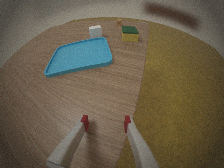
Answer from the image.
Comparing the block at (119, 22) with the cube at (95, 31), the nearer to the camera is the cube.
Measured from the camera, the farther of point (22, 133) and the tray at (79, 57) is the tray at (79, 57).
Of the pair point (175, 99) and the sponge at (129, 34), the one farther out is point (175, 99).
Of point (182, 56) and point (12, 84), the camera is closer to point (12, 84).
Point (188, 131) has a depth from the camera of 57.7 centimeters.
